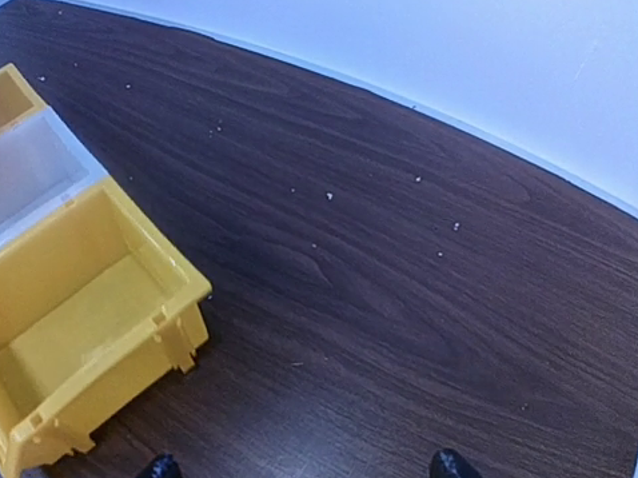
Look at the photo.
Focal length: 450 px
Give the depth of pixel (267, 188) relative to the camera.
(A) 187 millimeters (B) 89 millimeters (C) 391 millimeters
C
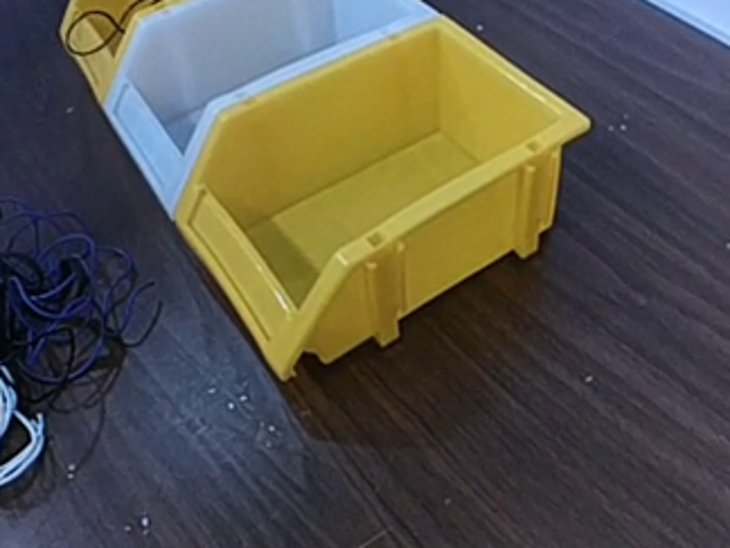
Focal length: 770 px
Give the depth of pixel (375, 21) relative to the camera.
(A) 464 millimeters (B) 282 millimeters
A
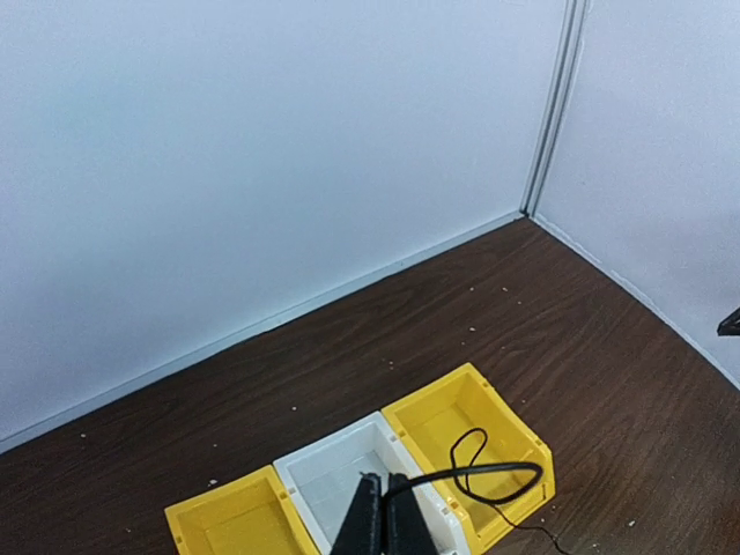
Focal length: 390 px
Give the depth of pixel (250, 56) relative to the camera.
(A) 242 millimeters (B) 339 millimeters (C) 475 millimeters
B
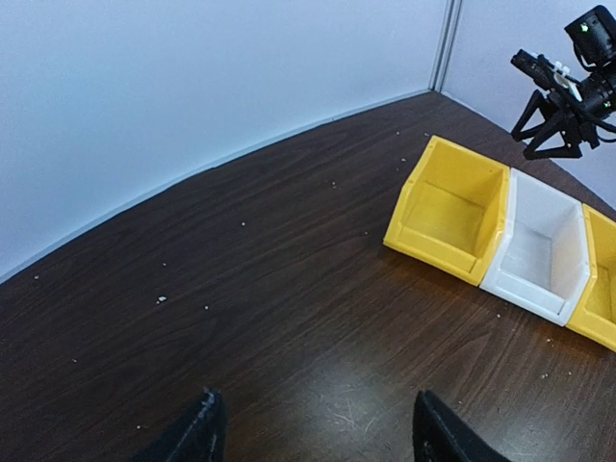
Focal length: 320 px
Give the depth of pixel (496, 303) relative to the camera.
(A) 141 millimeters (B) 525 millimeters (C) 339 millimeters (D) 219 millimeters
C
